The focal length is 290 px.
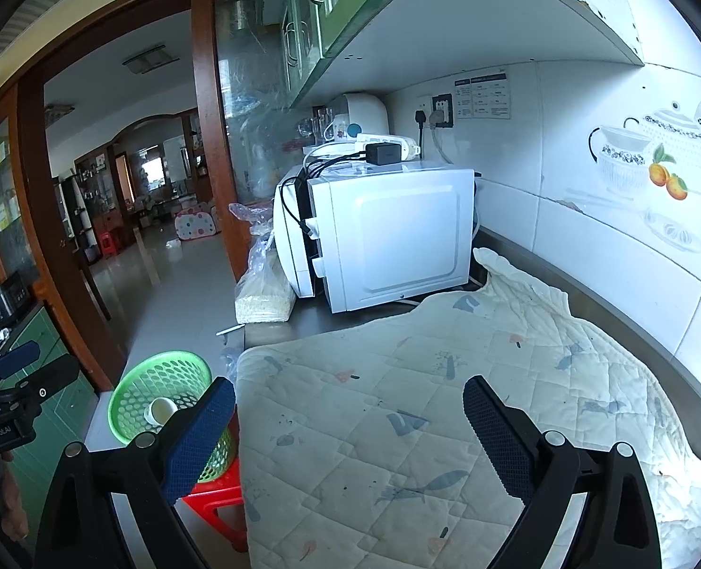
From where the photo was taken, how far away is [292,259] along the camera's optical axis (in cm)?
56.3

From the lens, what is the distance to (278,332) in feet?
1.740

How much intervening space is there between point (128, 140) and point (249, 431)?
6402 millimetres

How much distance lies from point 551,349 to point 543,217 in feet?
0.745

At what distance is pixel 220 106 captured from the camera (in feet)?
3.088

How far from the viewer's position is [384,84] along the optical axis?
661mm

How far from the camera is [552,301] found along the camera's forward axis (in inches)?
13.87

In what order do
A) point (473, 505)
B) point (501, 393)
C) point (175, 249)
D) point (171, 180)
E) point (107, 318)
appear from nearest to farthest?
point (473, 505) < point (501, 393) < point (107, 318) < point (175, 249) < point (171, 180)

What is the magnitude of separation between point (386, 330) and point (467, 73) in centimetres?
57.5

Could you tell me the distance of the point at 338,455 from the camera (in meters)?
0.298

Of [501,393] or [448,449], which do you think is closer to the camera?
[448,449]

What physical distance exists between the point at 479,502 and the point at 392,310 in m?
0.382

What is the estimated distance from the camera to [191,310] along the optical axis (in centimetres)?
210.1

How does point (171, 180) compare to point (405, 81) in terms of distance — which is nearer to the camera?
point (405, 81)

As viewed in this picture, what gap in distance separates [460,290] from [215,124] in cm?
109.2

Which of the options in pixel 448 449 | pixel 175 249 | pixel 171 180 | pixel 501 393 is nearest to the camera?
pixel 448 449

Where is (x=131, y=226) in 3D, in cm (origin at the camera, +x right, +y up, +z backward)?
(-415.3, 116.9, -432.3)

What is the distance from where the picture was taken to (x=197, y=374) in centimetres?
58.3

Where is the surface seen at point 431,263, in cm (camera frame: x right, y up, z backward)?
(15.4, 4.0, -54.0)

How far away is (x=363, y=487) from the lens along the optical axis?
25.7 centimetres

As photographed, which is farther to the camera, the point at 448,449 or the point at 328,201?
the point at 328,201

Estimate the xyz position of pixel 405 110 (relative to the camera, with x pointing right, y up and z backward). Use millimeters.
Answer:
(167, 534, -767)

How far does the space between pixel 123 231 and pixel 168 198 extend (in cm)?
140.8
